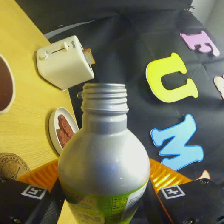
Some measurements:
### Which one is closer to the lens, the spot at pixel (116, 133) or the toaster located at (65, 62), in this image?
The spot at pixel (116, 133)

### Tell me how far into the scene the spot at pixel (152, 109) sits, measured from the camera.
0.683 m

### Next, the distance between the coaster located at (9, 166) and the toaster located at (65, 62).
0.334 m

